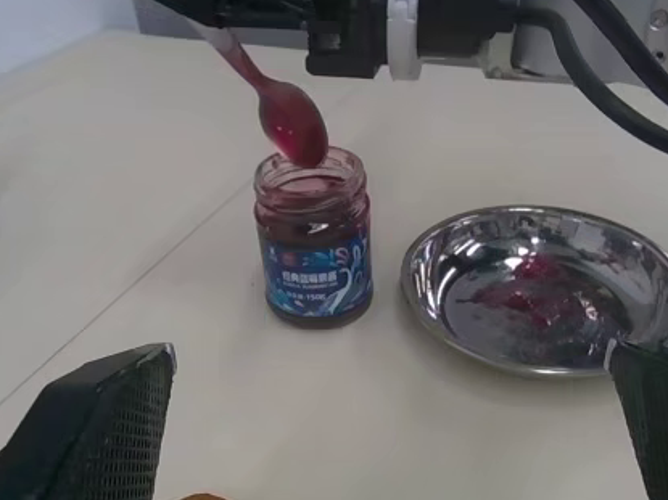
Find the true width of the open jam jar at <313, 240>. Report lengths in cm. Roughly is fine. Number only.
5

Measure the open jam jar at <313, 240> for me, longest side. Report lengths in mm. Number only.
80

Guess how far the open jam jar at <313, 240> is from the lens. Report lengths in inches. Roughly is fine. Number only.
11

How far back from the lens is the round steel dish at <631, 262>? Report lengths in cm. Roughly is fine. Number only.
33

